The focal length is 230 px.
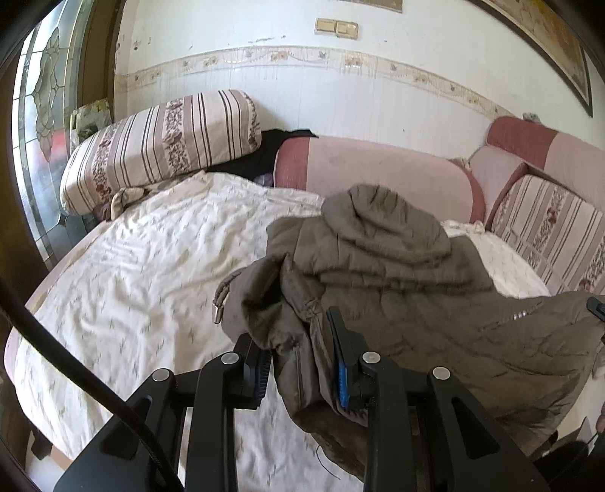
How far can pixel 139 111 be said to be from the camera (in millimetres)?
779

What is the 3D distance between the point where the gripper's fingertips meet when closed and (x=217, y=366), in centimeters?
6.7

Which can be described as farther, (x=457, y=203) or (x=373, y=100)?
(x=373, y=100)

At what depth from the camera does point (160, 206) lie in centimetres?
57.9

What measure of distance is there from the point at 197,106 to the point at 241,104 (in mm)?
157

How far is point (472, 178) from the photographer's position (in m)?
0.690

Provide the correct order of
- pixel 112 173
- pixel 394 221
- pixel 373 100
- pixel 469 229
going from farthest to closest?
pixel 373 100
pixel 469 229
pixel 112 173
pixel 394 221

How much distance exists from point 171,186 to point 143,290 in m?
0.414

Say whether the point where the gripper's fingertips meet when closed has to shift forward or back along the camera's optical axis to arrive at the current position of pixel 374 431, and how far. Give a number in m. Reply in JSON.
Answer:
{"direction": "back", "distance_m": 0.085}

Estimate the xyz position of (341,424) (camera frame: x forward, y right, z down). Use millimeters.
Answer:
(85, 18, 78)

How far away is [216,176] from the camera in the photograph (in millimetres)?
677

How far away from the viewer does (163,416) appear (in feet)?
0.150

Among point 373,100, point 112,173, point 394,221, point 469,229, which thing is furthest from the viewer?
point 373,100

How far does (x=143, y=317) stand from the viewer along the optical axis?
27.9cm

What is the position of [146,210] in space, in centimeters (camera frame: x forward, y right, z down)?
(55.7, -44.5, -12.4)

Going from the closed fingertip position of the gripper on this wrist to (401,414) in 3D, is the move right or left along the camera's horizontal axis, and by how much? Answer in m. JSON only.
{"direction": "right", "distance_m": 0.028}

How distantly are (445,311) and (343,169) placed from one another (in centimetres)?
49.9

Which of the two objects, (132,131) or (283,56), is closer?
(132,131)

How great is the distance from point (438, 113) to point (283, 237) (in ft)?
3.050

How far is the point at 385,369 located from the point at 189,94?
113.8 cm

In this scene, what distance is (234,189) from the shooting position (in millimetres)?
667

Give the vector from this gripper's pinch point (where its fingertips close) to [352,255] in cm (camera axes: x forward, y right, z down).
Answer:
(24.3, 8.5, -3.2)

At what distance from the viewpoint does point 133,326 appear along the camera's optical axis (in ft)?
0.861

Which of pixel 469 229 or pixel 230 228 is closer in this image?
pixel 230 228

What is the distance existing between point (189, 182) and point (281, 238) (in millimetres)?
423

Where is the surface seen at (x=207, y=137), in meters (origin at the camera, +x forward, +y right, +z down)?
(0.587, -0.276, -0.341)

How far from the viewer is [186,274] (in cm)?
37.7
